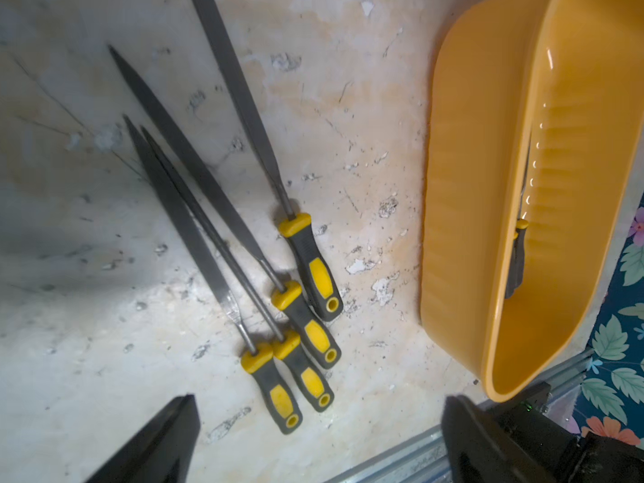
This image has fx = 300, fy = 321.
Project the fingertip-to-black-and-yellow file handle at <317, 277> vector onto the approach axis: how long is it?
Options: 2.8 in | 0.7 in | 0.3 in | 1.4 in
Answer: 2.8 in
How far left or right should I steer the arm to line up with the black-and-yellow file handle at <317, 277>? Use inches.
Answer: Left 0.2 in.
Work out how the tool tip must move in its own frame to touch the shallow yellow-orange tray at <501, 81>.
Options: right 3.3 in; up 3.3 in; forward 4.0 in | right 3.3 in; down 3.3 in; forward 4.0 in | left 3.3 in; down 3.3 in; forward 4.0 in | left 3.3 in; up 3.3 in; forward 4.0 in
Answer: right 3.3 in; up 3.3 in; forward 4.0 in
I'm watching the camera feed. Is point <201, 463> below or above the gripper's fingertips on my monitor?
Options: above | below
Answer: below
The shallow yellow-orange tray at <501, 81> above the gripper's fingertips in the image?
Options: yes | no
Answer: yes
